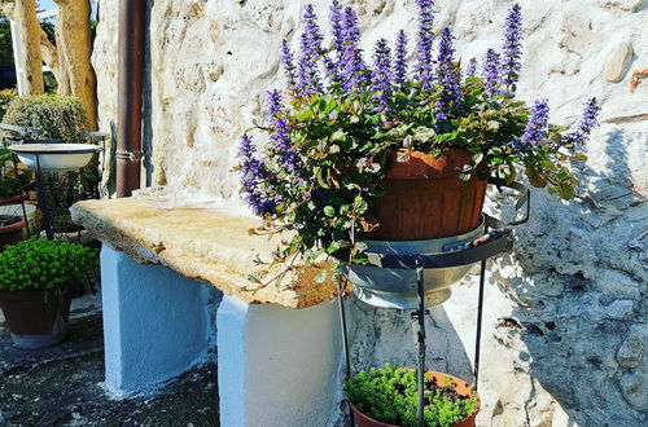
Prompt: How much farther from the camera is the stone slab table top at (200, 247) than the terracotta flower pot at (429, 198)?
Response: ~63 centimetres

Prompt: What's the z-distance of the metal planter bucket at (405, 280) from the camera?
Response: ~206 centimetres

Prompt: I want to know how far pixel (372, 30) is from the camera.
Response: ~268 centimetres

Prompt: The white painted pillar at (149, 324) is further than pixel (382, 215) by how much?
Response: ~116 centimetres

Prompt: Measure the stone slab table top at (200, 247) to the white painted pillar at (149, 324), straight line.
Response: ~69 centimetres

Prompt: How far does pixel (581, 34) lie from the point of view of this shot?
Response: ~226 centimetres

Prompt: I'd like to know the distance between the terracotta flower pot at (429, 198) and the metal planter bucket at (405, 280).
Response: ~20 centimetres

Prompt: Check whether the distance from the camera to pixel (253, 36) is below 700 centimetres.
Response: Yes

